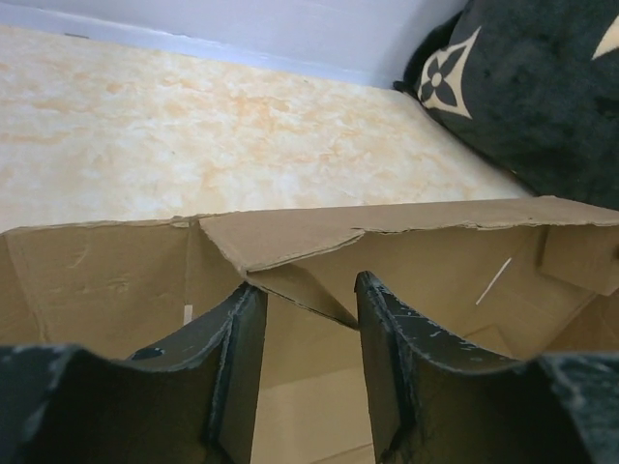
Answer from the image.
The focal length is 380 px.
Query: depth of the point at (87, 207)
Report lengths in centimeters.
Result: ~34.3 centimeters.
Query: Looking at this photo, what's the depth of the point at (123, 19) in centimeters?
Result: ~49.6 centimeters.
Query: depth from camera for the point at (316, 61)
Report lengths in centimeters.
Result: ~59.4 centimeters.
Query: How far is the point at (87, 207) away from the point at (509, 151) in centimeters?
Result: ~52.2 centimeters.
